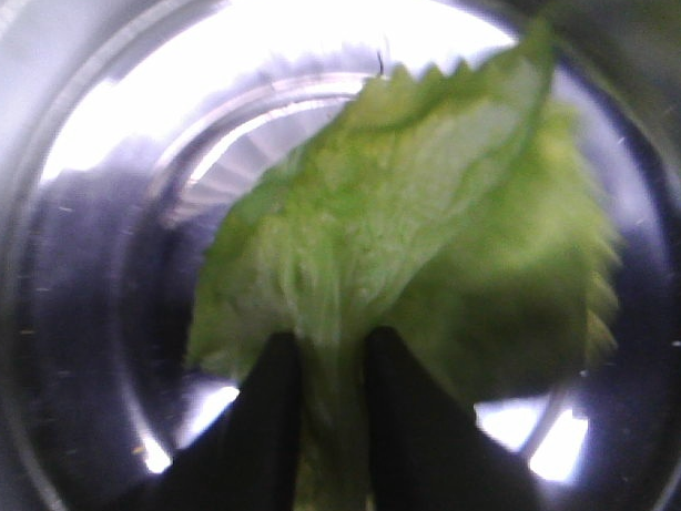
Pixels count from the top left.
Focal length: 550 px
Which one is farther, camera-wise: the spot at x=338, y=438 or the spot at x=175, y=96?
The spot at x=175, y=96.
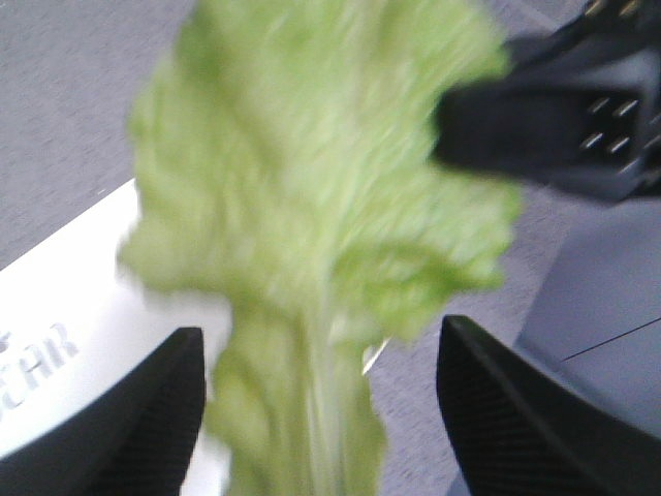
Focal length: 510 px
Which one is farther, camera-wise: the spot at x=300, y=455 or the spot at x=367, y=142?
The spot at x=367, y=142.
